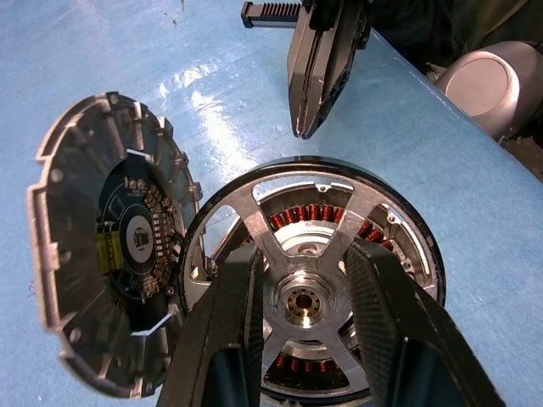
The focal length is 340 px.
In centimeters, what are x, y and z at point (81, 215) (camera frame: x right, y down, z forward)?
(-4.6, 0.2, 8.1)

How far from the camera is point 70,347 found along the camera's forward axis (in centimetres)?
6.9

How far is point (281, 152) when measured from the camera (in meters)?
0.208

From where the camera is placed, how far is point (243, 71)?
9.50 inches

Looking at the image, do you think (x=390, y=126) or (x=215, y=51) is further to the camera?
(x=215, y=51)

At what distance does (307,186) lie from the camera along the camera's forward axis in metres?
0.108

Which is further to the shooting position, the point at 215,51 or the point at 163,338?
the point at 215,51

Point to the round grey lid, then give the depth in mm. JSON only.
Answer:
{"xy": [106, 255], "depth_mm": 90}

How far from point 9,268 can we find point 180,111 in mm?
151

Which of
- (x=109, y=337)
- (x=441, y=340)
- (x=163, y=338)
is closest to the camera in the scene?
(x=441, y=340)

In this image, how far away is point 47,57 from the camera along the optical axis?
29.8 cm

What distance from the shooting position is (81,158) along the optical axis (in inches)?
3.23

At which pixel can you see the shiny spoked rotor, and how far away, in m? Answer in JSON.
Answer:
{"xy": [310, 292], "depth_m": 0.095}

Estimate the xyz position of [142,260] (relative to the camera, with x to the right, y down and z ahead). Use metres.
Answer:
(-0.042, 0.017, 0.108)

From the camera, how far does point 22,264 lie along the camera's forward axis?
0.690 ft

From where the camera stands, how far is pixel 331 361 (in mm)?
104

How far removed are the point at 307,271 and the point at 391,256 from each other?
2.4 cm

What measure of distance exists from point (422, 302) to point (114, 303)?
7.6cm

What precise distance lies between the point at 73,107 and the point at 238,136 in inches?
5.48
